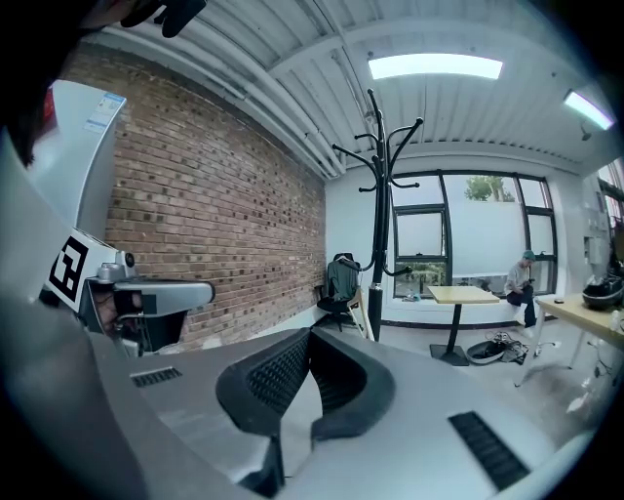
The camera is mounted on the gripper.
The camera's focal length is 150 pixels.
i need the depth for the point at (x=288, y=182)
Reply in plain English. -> From the lens, the point at (x=288, y=182) is about 5.6 ft away.
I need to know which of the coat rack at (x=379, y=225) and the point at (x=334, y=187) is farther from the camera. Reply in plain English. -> Depth comparison of the coat rack at (x=379, y=225) and the point at (x=334, y=187): the farther is the point at (x=334, y=187).
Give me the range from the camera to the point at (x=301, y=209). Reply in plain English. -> Measured from the camera, the point at (x=301, y=209) is 6.4 ft away.
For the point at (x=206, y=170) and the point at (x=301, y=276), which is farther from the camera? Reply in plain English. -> Looking at the point at (x=206, y=170) and the point at (x=301, y=276), the one further back is the point at (x=301, y=276).
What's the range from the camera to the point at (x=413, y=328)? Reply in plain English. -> The depth of the point at (x=413, y=328) is 6.2 ft.
